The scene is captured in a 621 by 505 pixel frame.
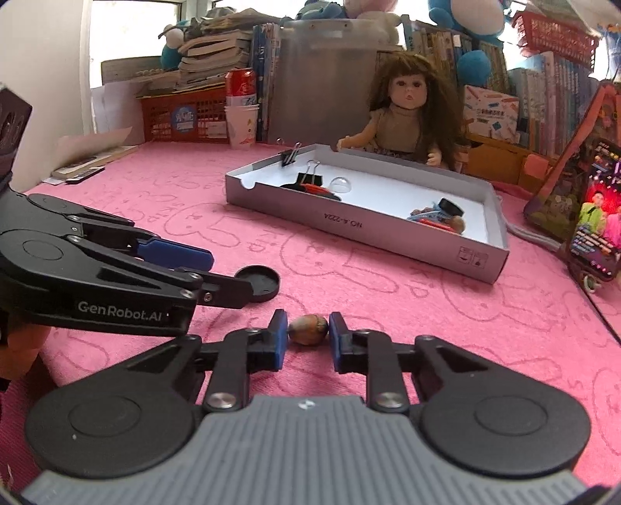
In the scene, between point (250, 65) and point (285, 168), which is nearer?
point (285, 168)

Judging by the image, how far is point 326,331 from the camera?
0.509ft

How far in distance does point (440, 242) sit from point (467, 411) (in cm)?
19.9

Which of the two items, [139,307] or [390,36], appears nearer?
[139,307]

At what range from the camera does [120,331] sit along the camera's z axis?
0.287 feet

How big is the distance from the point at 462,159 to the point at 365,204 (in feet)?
0.836

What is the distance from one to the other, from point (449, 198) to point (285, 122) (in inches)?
15.94

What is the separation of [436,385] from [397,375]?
11 mm

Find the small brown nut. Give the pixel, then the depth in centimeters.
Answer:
(308, 329), 15.2 centimeters

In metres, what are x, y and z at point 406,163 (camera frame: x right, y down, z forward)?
(0.157, -0.131, 0.423)

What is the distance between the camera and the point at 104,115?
2.056 feet

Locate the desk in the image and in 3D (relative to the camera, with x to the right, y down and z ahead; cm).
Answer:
(388, 306), at (5.7, 4.2, 19.6)

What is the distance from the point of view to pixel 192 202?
33.8 centimetres

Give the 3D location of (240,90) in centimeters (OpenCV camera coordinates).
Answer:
(-13.9, -32.8, 53.4)

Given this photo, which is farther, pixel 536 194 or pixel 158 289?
pixel 536 194

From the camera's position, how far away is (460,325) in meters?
0.179

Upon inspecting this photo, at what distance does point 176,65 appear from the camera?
0.646 m

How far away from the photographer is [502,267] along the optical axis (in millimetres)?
206

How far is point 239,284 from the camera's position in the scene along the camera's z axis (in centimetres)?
16.7

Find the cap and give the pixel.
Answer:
[257,282]
